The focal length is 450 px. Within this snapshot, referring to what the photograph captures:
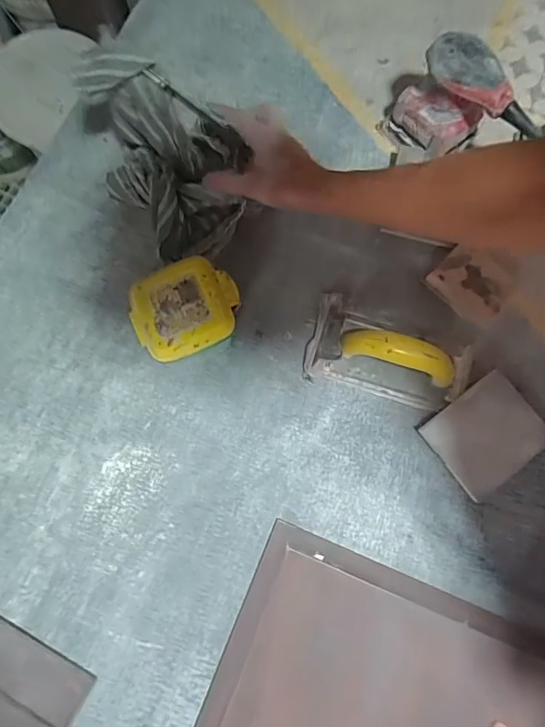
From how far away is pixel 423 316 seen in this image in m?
0.563

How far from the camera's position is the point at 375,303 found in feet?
1.867

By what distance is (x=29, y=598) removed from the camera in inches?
18.38

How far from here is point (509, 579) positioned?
492 mm

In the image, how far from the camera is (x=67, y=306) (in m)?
0.554

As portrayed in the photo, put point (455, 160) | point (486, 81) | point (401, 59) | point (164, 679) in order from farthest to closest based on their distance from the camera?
point (401, 59) > point (486, 81) > point (164, 679) > point (455, 160)

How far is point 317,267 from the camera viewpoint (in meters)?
0.585

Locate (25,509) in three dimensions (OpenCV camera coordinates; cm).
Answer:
(-26.9, 15.9, 48.8)

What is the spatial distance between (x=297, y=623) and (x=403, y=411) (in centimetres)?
26.1

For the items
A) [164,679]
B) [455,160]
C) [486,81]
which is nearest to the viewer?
[455,160]

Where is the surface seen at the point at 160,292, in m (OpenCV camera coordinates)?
(-0.116, -0.074, 0.464)

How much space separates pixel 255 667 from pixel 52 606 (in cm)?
22.2

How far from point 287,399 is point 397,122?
0.407 meters

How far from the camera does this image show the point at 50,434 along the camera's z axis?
0.511m

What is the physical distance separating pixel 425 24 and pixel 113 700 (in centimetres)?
98.6

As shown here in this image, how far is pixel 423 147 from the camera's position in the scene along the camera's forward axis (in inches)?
23.86

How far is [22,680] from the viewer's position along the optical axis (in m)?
0.439

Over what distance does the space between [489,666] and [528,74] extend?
0.787 m

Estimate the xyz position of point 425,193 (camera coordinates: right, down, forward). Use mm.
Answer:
(139, -154, 407)

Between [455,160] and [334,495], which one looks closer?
[455,160]

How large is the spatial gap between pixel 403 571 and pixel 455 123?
544 mm

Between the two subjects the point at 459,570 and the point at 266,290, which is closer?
the point at 459,570

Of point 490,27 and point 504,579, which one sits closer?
point 504,579
